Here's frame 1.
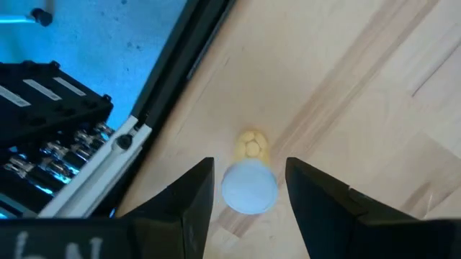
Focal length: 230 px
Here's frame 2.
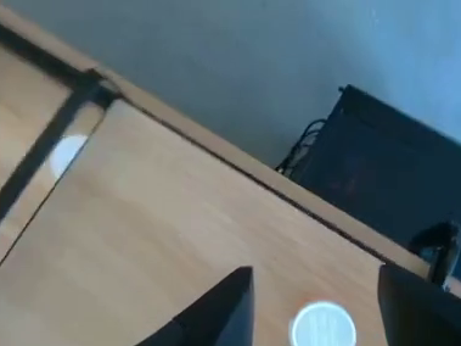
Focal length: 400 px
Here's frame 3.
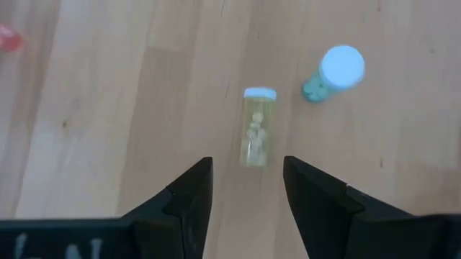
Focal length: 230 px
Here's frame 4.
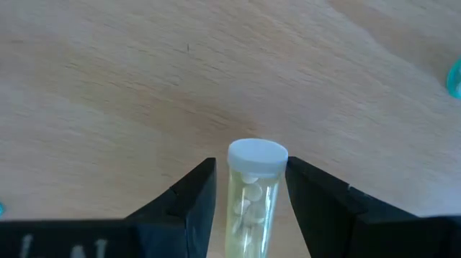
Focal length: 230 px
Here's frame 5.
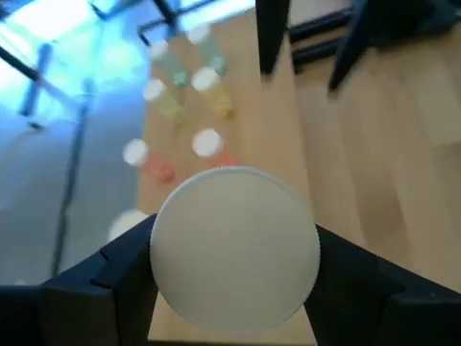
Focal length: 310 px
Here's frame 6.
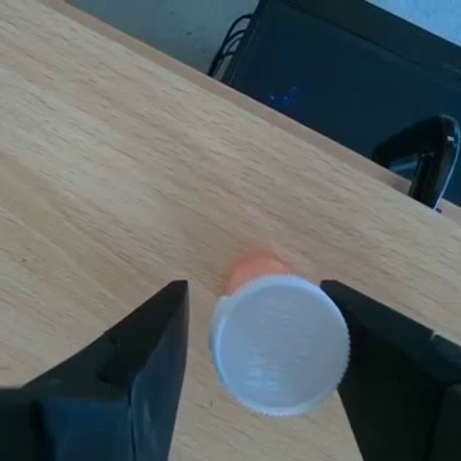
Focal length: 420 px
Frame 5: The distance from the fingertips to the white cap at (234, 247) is 0.017 m.
